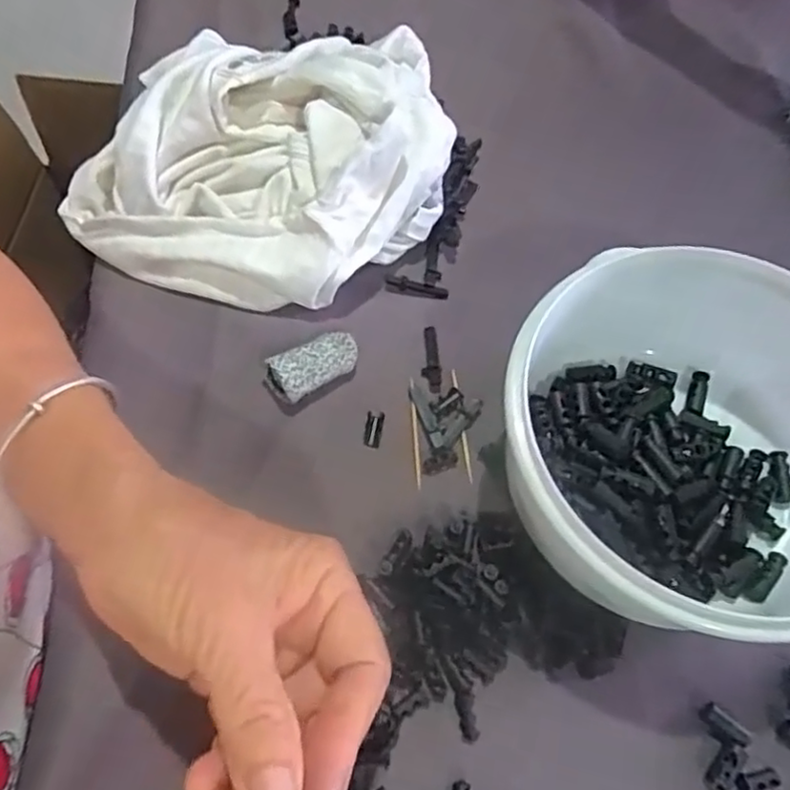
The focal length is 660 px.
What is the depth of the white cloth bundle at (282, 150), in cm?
37.0
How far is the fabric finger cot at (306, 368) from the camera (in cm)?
33.5
